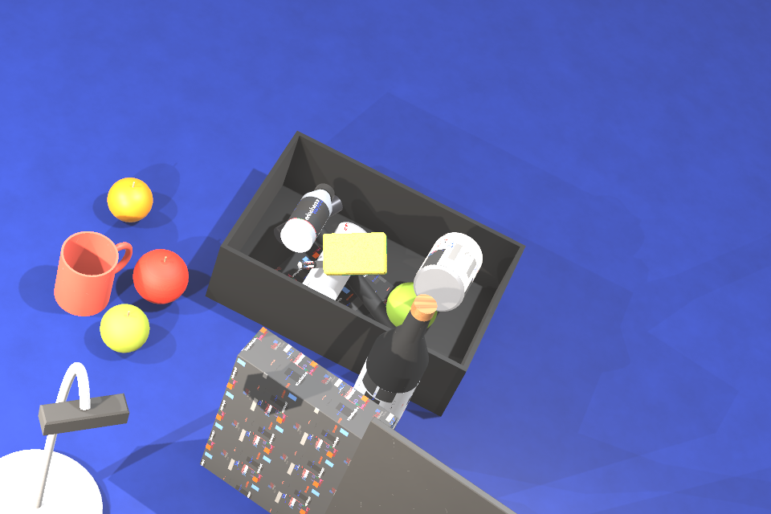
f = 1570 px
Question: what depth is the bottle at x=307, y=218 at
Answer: Looks like 2.23 metres.

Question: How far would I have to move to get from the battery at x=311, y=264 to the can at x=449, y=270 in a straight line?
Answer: 0.20 metres

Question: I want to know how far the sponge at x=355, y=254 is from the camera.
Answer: The sponge at x=355, y=254 sits about 2.21 metres away.

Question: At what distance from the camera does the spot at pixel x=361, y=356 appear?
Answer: About 2.22 metres.

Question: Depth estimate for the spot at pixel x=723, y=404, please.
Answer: Somewhere near 2.39 metres.

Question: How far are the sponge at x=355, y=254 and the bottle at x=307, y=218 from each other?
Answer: Looks like 0.09 metres.

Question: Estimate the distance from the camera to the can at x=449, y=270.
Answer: Somewhere near 2.17 metres.

